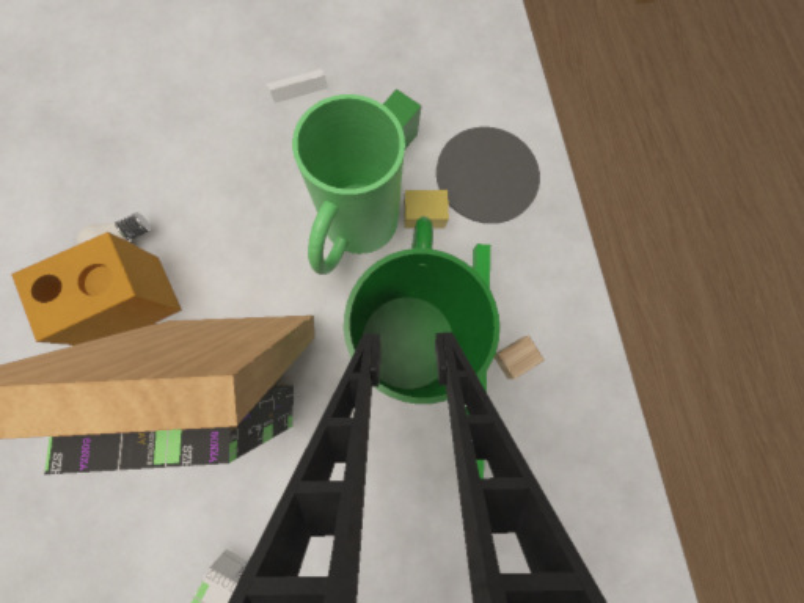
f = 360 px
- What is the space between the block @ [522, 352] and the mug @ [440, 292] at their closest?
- 3.0 cm.
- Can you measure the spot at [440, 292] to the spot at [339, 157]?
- 12.7 cm.
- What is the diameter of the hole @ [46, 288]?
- 1.9 cm.
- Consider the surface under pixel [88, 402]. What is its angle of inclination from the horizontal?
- 17°.
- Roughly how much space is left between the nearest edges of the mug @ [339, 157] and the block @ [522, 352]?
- 12.8 cm.
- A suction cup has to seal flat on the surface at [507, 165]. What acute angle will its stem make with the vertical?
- 0°.
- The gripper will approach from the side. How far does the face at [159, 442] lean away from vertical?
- 90°.
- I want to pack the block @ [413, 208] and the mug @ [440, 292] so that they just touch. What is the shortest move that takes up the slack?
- 3.2 cm.
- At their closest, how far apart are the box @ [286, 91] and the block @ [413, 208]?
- 13.2 cm.
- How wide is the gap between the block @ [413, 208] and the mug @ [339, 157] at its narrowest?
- 0.5 cm.
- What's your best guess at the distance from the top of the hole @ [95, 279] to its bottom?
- 0.6 cm.
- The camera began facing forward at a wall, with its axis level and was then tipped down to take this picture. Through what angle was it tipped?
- 78°.
